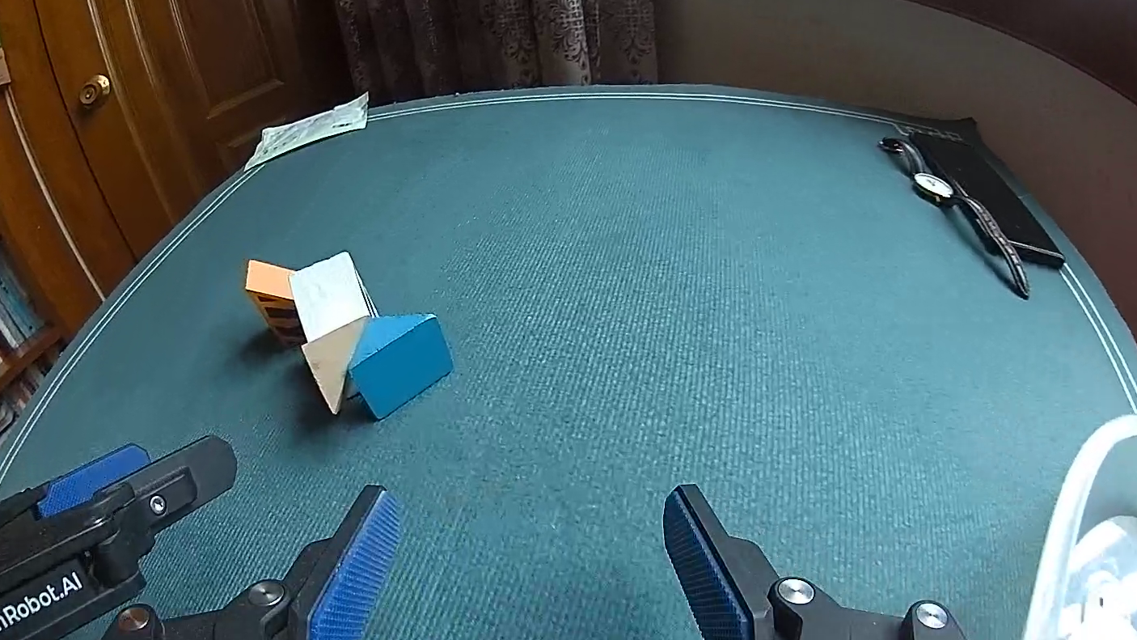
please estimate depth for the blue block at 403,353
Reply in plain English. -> From where the picture was taken, the blue block at 403,353 is about 7.1 in away.
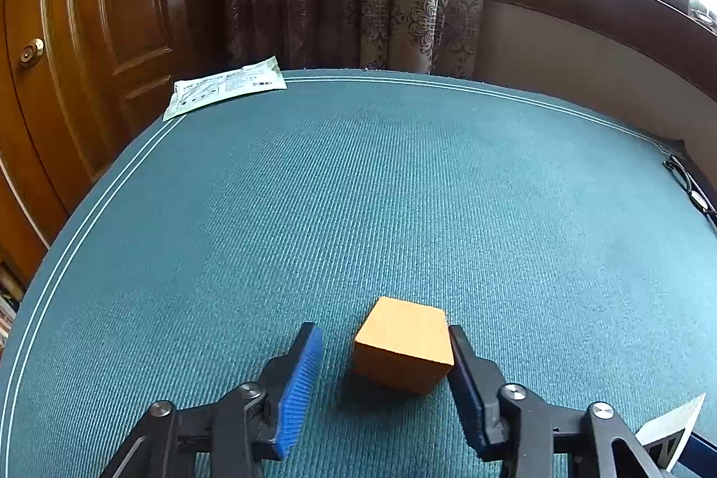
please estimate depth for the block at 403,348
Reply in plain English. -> From where the picture was taken, the block at 403,348 is about 3.8 in away.
